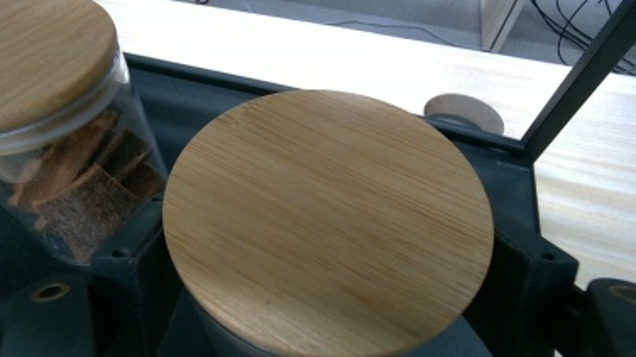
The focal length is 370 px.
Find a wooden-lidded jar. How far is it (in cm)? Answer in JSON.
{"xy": [31, 115], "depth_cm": 9.6}
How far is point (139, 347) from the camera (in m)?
0.068
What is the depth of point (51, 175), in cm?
11.5
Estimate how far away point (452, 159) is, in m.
0.071
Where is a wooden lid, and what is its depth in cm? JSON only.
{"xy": [328, 212], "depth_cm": 6.4}
